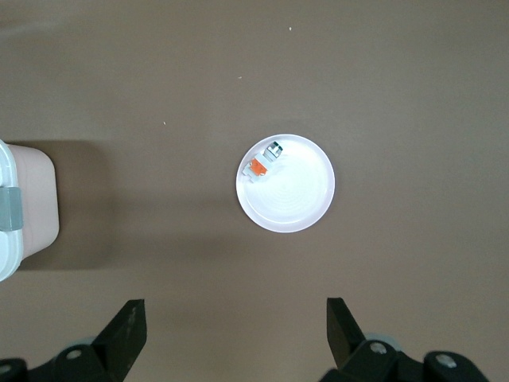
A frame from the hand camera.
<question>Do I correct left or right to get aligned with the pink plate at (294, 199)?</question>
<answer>Easy: right.</answer>
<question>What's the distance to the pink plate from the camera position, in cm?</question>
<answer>Maybe 59.5 cm.</answer>
